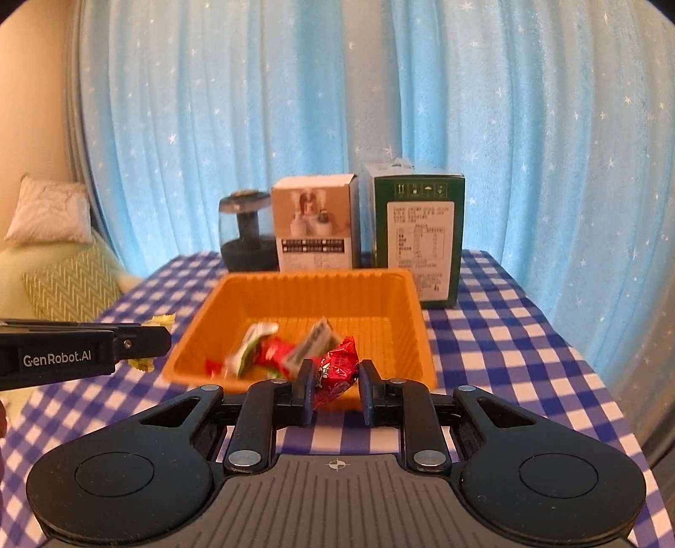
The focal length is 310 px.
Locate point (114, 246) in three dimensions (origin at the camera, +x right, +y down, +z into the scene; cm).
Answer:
(-106.5, -21.5, 122.9)

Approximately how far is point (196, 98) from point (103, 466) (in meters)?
1.043

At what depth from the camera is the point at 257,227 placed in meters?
0.605

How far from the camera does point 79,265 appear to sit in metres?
0.949

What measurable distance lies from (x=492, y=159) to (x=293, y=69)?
1.756ft

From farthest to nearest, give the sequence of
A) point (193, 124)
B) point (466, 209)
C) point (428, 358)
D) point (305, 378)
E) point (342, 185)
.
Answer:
point (193, 124) > point (466, 209) > point (342, 185) > point (428, 358) > point (305, 378)

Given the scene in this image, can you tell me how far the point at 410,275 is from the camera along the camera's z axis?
41.7 centimetres

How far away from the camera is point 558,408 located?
276 millimetres

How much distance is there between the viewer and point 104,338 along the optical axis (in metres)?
0.099

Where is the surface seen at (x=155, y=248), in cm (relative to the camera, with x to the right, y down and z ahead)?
(-76.6, -18.3, 117.2)

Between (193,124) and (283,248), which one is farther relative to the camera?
(193,124)

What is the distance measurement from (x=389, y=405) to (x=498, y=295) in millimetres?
486

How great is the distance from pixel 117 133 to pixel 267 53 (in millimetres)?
774

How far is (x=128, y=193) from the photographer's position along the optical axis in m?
1.065

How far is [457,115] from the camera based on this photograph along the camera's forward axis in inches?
22.62

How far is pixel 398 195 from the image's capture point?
401 mm

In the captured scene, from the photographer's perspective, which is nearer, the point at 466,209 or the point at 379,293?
the point at 379,293

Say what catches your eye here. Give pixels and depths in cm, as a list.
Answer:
- green box (422, 232): 42.1 cm
- blue-and-white checked tablecloth (506, 338): 39.3 cm
- red candy (335, 373): 13.4 cm
